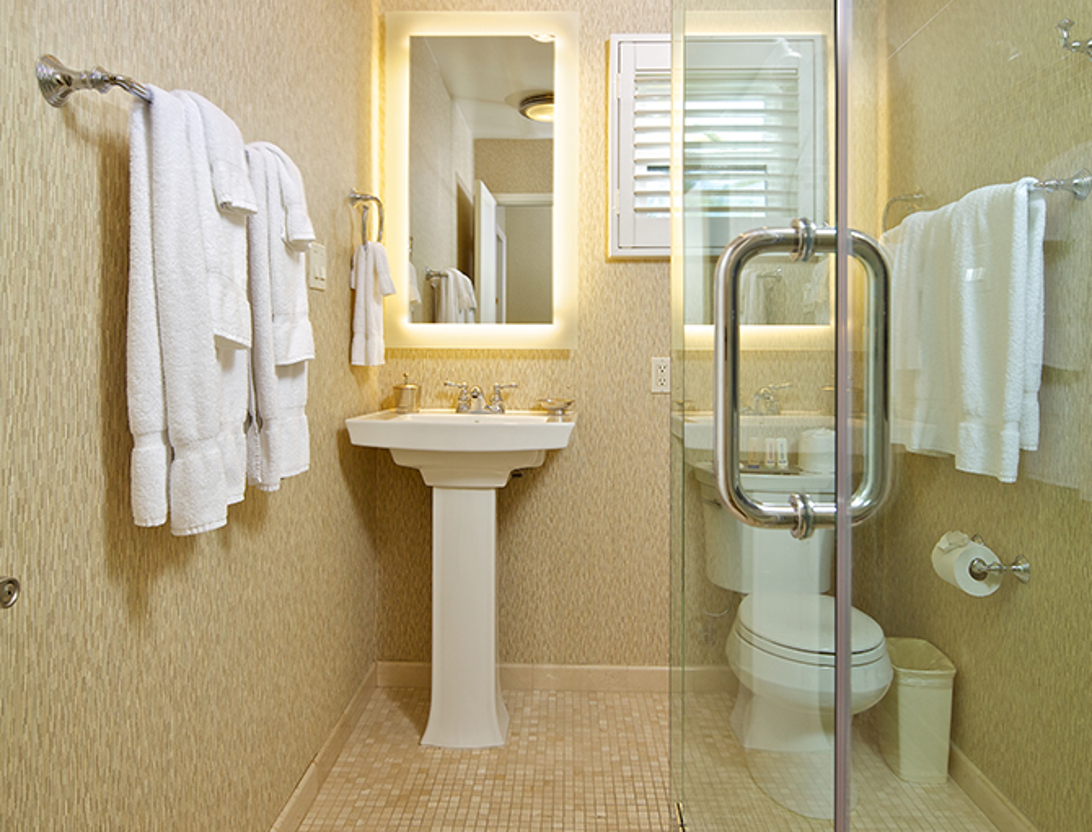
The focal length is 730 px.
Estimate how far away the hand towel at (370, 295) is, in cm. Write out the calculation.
Opposite edges: (372, 241), (372, 366)
Real size ≈ 35.9 cm
Apparent size = 366 − 241 = 125 px
Distance from the camera = focal length × real size ÷ apparent size = 730 × 35.9 ÷ 125 = 209.7 cm
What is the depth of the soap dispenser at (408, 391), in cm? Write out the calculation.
Opposite edges: (406, 373), (406, 413)
Real size ≈ 12.8 cm
Apparent size = 413 − 373 = 40 px
Distance from the camera = focal length × real size ÷ apparent size = 730 × 12.8 ÷ 40 = 233.6 cm
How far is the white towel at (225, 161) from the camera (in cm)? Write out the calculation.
Opposite edges: (208, 100), (239, 213)
Real size ≈ 17.8 cm
Apparent size = √((239 − 208)² + (213 − 100)²) = 117 px
Distance from the camera = focal length × real size ÷ apparent size = 730 × 17.8 ÷ 117 = 111.1 cm
